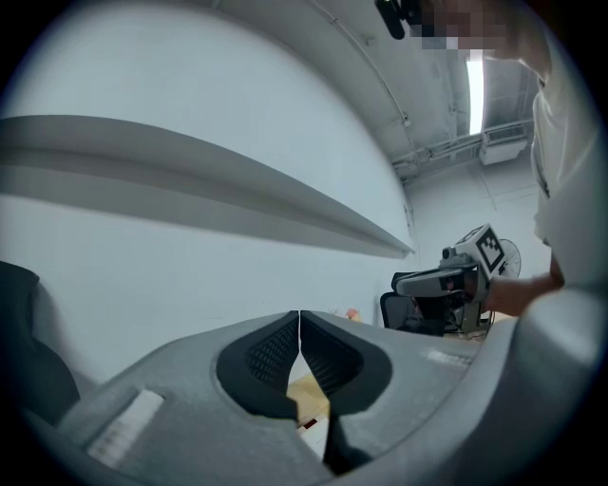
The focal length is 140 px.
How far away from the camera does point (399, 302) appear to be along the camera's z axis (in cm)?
90.9

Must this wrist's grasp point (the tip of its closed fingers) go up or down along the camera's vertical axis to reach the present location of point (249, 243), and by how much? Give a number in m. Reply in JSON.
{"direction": "up", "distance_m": 0.048}

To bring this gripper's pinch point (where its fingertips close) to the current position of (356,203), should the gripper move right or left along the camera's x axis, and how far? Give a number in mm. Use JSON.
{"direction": "right", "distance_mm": 253}

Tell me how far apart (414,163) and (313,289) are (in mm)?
2914

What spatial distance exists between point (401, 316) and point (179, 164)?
143.6cm

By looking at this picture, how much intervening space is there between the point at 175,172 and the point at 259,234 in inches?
13.40

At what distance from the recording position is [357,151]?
874 millimetres

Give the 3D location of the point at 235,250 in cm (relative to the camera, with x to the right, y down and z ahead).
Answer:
(-21.0, 2.6, 42.2)

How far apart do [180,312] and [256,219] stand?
14.51 inches

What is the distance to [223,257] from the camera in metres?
0.395

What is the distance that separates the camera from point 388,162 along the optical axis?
5.942 feet

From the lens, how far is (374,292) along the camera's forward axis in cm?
104.2

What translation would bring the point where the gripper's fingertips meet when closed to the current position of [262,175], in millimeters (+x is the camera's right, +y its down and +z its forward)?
(-123, -247, 274)

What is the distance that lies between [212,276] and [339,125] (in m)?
1.077

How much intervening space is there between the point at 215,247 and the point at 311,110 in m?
0.768

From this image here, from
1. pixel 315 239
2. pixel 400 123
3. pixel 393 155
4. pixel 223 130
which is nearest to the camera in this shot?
pixel 223 130

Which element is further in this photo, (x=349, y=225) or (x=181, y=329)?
(x=349, y=225)

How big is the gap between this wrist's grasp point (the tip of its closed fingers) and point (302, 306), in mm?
487

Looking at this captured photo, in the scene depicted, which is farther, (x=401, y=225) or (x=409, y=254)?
(x=409, y=254)

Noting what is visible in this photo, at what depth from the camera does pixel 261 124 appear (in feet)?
1.161

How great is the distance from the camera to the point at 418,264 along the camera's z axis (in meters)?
2.320

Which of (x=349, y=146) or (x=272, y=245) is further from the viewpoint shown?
(x=349, y=146)

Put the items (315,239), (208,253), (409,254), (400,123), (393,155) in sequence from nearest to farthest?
(208,253)
(315,239)
(400,123)
(393,155)
(409,254)

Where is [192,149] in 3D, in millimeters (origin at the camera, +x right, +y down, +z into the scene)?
(-264, -222, 258)

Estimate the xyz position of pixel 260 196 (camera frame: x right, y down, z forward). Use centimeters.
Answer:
(-15.6, -17.1, 50.8)

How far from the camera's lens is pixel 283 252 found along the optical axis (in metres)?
0.539

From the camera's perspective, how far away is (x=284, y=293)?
0.509m
